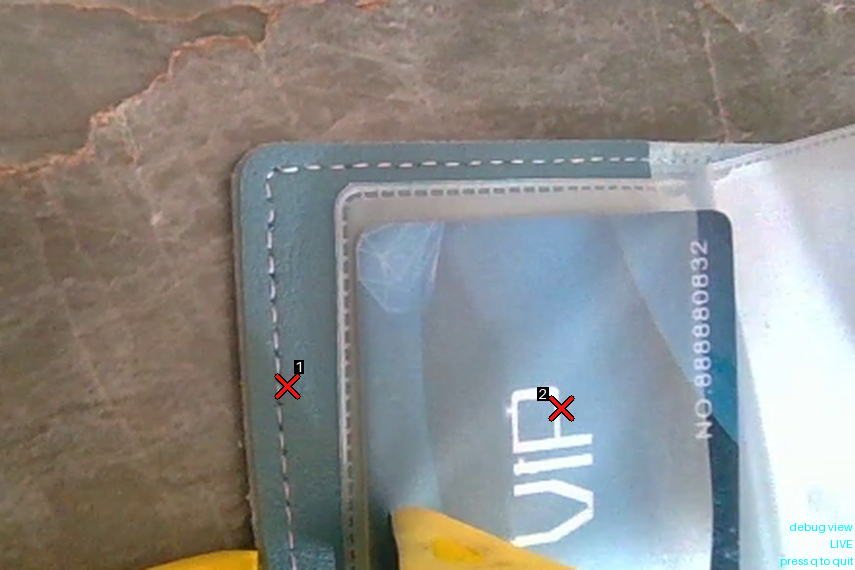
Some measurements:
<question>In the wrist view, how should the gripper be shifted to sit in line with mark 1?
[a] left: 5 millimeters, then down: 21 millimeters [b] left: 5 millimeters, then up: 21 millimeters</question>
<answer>b</answer>
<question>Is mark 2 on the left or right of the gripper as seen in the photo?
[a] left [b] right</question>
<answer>b</answer>
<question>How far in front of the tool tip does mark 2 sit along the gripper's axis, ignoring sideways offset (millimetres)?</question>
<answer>14 millimeters</answer>
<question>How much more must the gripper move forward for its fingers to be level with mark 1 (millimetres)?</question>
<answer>6 millimeters</answer>
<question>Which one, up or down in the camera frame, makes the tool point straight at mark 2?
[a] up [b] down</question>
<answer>a</answer>
